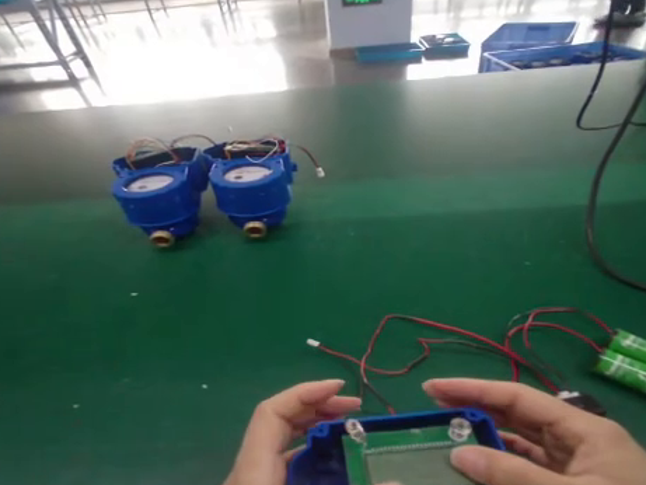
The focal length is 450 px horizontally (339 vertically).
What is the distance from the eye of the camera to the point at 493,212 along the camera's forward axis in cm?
55.2

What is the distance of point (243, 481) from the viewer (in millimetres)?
197

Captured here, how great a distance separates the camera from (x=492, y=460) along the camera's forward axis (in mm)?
201

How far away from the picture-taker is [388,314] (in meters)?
0.41

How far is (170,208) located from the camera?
1.647 ft

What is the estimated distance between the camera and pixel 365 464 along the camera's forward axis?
0.22m

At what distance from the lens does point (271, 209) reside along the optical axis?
524mm
